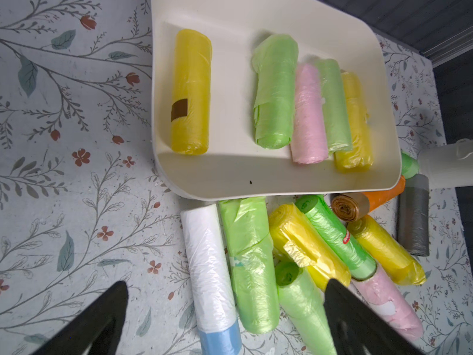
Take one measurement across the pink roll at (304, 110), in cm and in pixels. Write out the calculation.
Real size ~ 13.5 cm
Opposite edges: (299, 65), (311, 163)
Size in the image = sqrt((311 - 299)**2 + (163 - 65)**2) = 99 px
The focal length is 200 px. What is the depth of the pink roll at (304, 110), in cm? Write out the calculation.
Depth = focal length * real size / size in the image = 200 * 13.5 / 99 = 27.3 cm
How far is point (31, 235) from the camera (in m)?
0.186
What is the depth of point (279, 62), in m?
0.265
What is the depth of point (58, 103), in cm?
20.9
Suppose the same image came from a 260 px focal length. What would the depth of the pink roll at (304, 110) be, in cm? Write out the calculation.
Depth = focal length * real size / size in the image = 260 * 13.5 / 99 = 35.5 cm
